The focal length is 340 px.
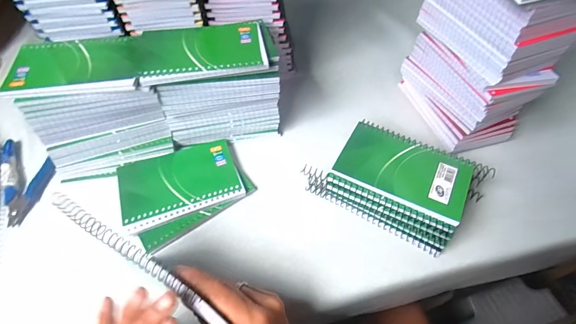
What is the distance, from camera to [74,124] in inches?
14.36

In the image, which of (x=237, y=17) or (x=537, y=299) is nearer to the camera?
(x=237, y=17)

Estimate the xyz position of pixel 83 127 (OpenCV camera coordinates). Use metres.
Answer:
(-0.225, -0.038, 0.371)

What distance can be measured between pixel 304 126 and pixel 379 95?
125 mm

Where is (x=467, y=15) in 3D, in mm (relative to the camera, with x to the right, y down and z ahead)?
(186, -151, 348)

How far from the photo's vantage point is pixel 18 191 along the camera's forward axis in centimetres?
38.5

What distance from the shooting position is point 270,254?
0.346 metres

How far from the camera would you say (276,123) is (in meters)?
0.427

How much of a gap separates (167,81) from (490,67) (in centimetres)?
32.5

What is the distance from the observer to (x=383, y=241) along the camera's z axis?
0.350 metres

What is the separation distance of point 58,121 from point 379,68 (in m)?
0.430

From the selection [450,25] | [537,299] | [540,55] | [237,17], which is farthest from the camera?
[537,299]

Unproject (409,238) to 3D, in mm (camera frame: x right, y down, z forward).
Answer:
(126, 78, 347)

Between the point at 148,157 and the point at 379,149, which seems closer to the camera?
the point at 379,149

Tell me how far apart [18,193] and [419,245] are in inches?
17.54

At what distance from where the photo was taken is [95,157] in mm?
392

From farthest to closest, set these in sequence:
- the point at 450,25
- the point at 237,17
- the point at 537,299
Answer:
the point at 537,299
the point at 237,17
the point at 450,25

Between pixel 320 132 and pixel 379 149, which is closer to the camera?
pixel 379 149

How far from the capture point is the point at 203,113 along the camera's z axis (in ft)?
1.283

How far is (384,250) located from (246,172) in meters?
0.178

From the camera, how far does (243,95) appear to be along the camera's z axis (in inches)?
14.98

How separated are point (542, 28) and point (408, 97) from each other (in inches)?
7.27

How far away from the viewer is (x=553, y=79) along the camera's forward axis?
1.148 ft
